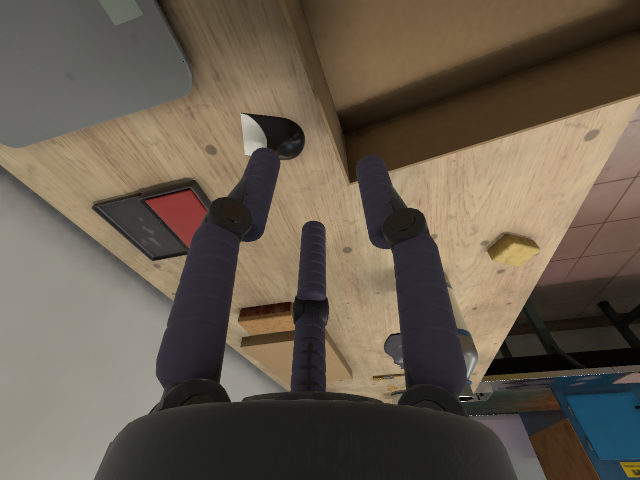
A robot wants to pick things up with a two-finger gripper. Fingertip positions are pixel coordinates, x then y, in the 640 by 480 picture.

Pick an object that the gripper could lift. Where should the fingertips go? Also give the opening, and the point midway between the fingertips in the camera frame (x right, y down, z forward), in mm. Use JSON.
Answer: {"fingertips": [[485, 257], [519, 230]], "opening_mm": 61, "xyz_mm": [258, 7, 381]}

